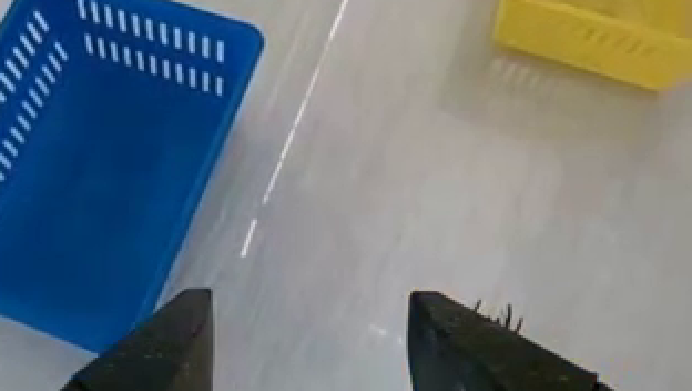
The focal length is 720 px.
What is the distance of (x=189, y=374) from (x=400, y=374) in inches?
10.06

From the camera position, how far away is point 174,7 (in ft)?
1.03

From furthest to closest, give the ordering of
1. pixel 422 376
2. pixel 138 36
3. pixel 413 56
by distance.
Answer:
pixel 413 56 > pixel 138 36 > pixel 422 376

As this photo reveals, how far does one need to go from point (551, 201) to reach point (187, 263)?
0.18 meters

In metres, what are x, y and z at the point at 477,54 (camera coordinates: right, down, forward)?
(0.067, -0.073, 0.387)

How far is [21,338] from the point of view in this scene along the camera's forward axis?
1.014 ft

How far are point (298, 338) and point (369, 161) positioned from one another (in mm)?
94

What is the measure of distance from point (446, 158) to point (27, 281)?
20.9 cm

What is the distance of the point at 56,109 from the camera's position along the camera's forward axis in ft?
1.13

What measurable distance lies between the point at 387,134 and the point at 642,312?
14.3 cm

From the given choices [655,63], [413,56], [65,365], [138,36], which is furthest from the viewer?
[413,56]

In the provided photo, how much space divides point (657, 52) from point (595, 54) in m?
0.03

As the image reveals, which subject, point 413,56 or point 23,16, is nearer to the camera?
point 23,16

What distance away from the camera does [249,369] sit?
31.7cm

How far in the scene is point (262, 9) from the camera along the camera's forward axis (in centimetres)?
38.4

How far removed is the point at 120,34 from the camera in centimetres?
33.7

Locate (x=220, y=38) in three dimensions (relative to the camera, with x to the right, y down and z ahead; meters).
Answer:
(-0.057, -0.071, 0.320)

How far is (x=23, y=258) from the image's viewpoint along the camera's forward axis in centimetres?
31.8

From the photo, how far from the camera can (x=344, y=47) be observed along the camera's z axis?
38.0 cm

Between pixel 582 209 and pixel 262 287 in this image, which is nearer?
pixel 262 287

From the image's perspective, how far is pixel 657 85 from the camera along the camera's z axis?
0.38 meters

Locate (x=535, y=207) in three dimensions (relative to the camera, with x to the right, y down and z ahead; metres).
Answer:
(0.089, 0.006, 0.360)

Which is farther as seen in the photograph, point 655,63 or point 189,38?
point 655,63
